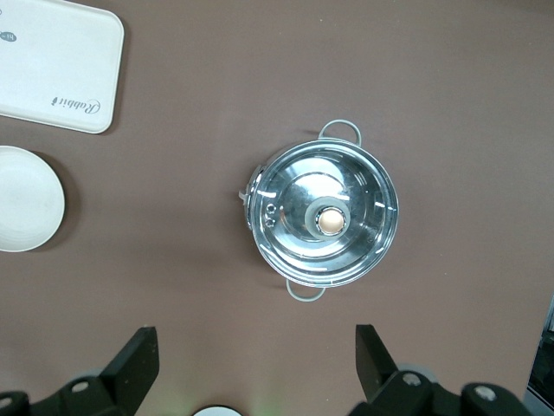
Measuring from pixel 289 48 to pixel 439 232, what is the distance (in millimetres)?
477

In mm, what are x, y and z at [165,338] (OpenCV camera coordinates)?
(-237, 269, 696)

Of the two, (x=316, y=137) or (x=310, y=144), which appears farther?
(x=316, y=137)

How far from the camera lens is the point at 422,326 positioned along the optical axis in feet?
2.365

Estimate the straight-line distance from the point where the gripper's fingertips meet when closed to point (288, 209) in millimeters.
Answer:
469

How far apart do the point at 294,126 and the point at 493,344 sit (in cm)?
64.7

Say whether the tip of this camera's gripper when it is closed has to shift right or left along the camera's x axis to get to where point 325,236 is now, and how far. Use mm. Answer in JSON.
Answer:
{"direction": "right", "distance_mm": 80}

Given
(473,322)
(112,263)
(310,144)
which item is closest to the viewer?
(310,144)

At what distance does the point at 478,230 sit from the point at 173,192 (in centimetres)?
63.2

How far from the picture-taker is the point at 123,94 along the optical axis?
0.627 meters

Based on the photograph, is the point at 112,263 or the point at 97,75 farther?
the point at 112,263

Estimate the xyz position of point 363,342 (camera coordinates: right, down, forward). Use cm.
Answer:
(3.4, 5.3, 13.3)

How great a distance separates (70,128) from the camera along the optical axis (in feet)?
2.065

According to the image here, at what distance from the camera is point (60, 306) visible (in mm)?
675

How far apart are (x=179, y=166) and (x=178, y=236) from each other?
13.7 centimetres

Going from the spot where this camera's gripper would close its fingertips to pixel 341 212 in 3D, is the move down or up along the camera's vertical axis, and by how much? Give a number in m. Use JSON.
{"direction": "up", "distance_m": 0.055}

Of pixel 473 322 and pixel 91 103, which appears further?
pixel 473 322

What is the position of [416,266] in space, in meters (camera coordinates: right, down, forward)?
(0.290, 0.120, 0.702)

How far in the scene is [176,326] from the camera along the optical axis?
0.693 metres

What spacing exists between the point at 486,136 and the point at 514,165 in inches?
3.50

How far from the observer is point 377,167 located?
1.768ft

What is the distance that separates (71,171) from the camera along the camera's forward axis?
0.641m

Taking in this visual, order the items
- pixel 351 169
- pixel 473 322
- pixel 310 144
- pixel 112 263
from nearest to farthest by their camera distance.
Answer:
pixel 310 144
pixel 351 169
pixel 112 263
pixel 473 322

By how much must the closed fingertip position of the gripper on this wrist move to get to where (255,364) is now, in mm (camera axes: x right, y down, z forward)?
(-39, 272, 550)

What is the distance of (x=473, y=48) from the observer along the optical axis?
25.53 inches

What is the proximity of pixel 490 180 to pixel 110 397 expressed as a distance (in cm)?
76.8

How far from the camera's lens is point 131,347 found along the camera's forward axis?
128mm
